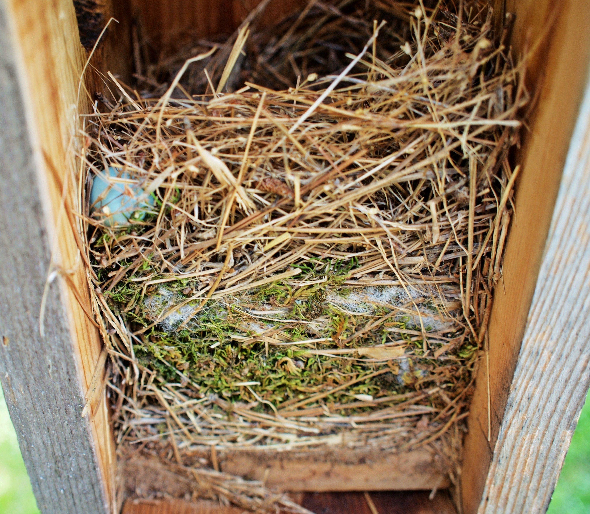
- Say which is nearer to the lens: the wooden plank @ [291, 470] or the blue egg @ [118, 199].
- The blue egg
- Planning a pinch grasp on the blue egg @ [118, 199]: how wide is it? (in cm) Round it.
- 2 cm
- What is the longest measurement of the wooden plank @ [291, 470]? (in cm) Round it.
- 12 cm
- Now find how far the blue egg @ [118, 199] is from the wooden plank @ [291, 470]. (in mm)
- 122 mm
